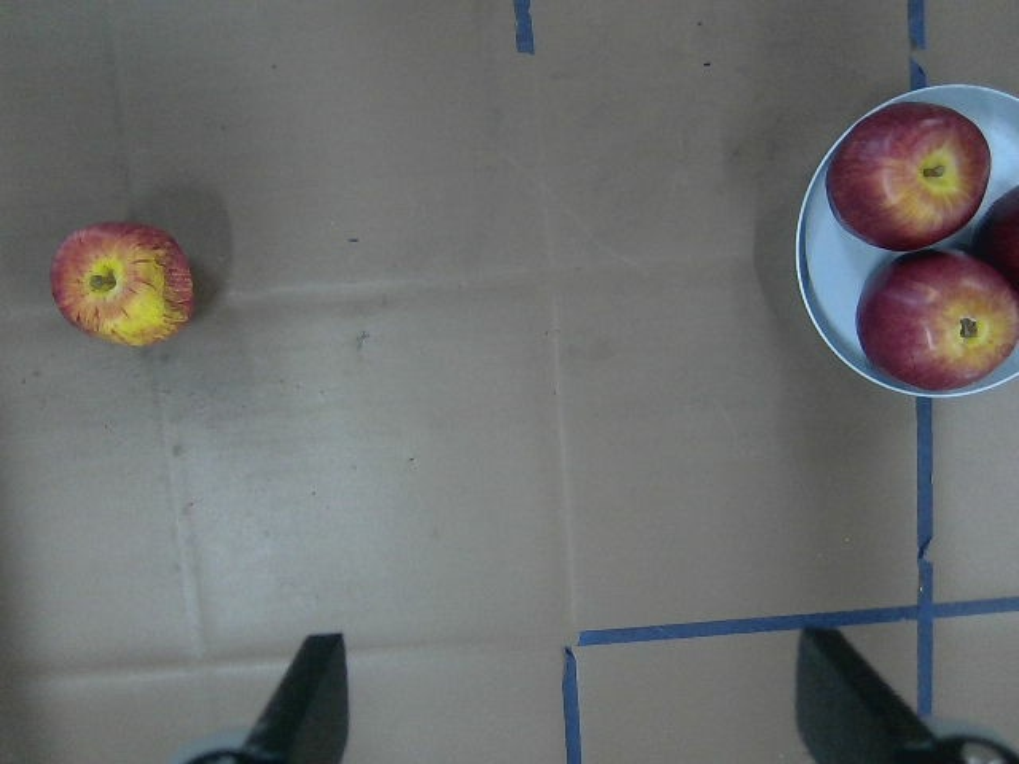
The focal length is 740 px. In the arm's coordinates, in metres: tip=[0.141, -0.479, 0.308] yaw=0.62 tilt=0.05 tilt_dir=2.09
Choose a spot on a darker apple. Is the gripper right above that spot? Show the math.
Darker apple: pixel (911, 167)
Spot straight below the gripper: (533, 450)
Error right in the picture ≈ 0.196 m
Error up in the picture ≈ 0.155 m
Picture right, in the arm's axes = (cos(yaw), sin(yaw)) = (cos(0.62), sin(0.62)) = (0.814, 0.581)
Picture up, in the arm's axes = (-sin(yaw), cos(yaw)) = (-0.581, 0.814)
Move = error right · picture right + error up · picture up = 0.196 · (0.814, 0.581) + 0.155 · (-0.581, 0.814) = (0.069, 0.240) m
New position = tip + move = (0.141, -0.479) + (0.069, 0.240) = (0.210, -0.239) m
Distance to move = √(0.069² + 0.240²) = 0.250 m
Lined up (within 0.02 m)? 0.250 ≥ 0.02, so no
